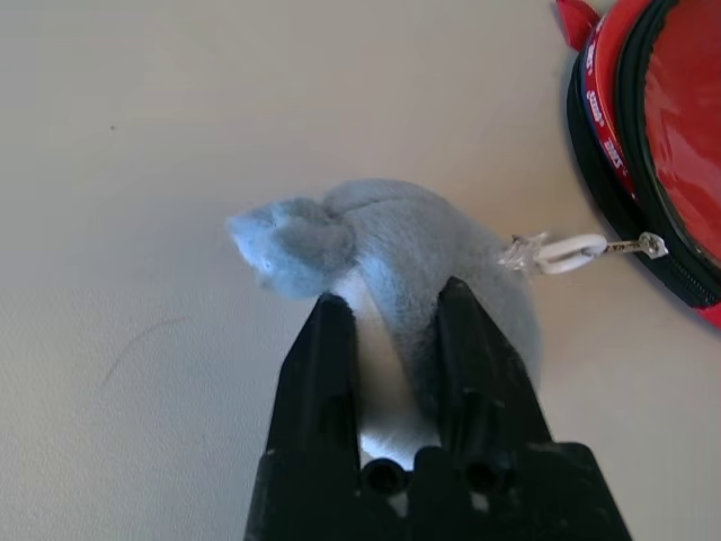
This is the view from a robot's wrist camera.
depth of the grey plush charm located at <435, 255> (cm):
10.8
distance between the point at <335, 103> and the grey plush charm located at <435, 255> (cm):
9.1
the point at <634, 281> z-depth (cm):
18.5
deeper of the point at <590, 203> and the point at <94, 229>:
point at <590, 203>
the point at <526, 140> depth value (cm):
18.9
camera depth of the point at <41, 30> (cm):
15.0
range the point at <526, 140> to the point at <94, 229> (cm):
16.7
